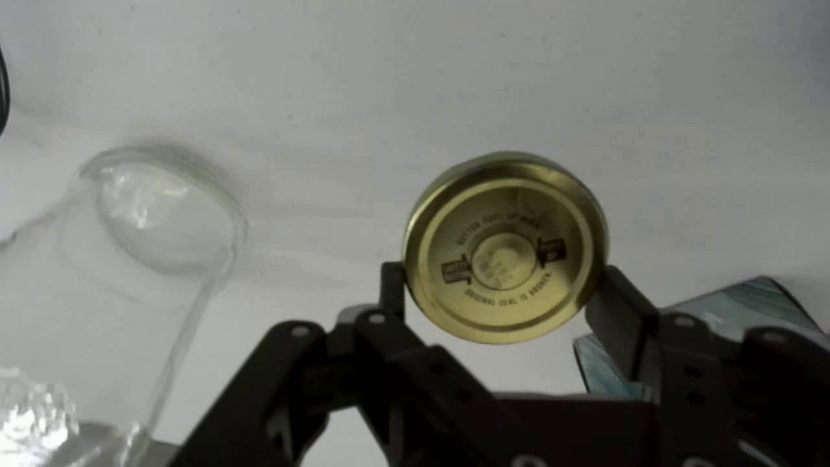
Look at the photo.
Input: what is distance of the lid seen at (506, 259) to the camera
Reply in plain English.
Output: The lid seen at (506, 259) is at a depth of 14.9 centimetres.
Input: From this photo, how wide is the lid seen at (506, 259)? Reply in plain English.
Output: The lid seen at (506, 259) is approximately 6.4 centimetres in width.
